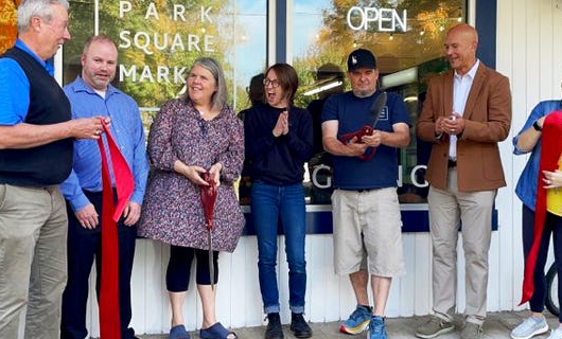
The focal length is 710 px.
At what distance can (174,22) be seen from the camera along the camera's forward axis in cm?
453

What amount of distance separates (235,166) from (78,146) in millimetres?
897

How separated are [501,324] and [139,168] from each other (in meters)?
2.56

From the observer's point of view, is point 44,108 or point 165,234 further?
point 165,234

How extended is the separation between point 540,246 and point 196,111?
2.18 m

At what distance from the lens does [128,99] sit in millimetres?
3901

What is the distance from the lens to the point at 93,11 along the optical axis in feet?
14.4

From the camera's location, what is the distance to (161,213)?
12.9 ft

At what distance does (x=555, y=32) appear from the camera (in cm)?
496

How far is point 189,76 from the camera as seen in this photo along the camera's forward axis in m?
4.07

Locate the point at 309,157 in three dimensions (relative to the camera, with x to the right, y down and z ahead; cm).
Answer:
(17, -7, 425)

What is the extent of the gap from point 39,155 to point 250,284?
1.85 metres

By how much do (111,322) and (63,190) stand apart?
83 centimetres

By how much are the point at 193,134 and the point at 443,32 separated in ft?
6.58

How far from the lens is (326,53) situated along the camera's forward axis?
4746 mm

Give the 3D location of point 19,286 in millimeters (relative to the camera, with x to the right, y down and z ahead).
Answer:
(-1119, 502, 3069)

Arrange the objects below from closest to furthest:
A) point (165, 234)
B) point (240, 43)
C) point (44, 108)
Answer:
1. point (44, 108)
2. point (165, 234)
3. point (240, 43)

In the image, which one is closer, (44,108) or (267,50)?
(44,108)

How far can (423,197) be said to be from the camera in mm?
4839

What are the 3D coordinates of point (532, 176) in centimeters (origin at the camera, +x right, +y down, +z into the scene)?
(149, 4, 418)

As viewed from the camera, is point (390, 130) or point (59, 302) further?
point (390, 130)

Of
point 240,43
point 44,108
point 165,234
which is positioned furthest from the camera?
point 240,43

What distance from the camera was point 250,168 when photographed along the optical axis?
4295mm
